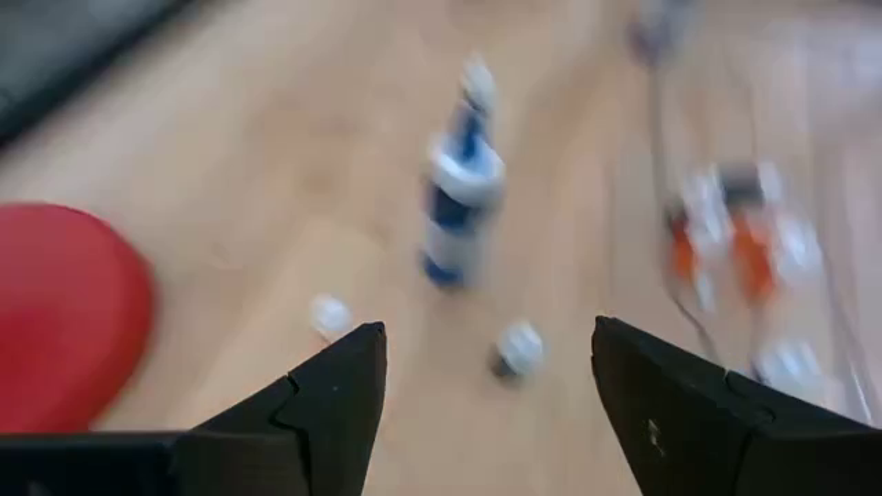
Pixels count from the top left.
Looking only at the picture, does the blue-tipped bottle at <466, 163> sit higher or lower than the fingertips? The blue-tipped bottle at <466, 163> is higher in the picture.
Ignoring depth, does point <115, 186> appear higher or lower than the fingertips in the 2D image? Point <115, 186> is higher in the 2D image.
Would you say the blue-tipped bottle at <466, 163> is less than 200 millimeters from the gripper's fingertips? Yes.
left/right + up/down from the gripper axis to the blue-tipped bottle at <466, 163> Left: 1 millimeter, then up: 26 millimeters.
